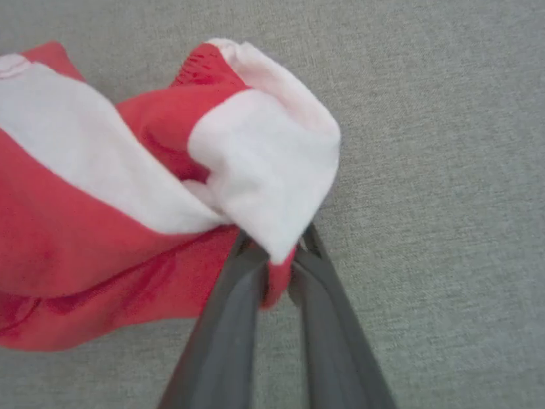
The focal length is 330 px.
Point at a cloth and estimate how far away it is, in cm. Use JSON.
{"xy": [43, 192], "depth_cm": 9.4}
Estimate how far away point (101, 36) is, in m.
0.19
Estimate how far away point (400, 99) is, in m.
0.15
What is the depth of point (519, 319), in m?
0.11
